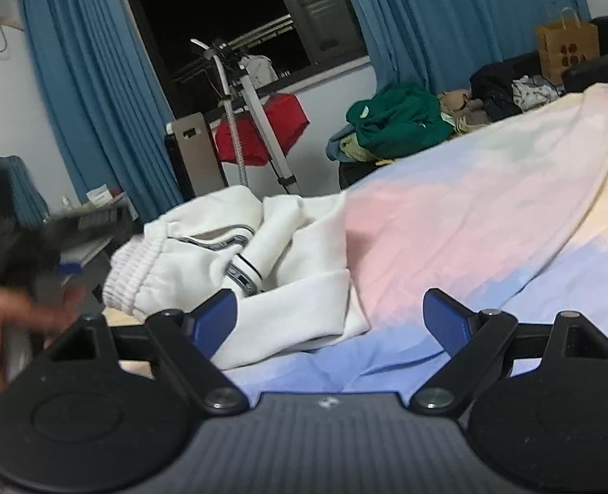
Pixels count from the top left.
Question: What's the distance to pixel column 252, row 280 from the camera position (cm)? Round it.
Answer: about 43 cm

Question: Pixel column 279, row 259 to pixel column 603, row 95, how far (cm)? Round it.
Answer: about 79 cm

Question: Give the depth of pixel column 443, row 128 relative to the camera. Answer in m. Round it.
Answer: about 1.29 m

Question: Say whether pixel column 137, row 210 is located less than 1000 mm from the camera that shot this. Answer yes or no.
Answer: no

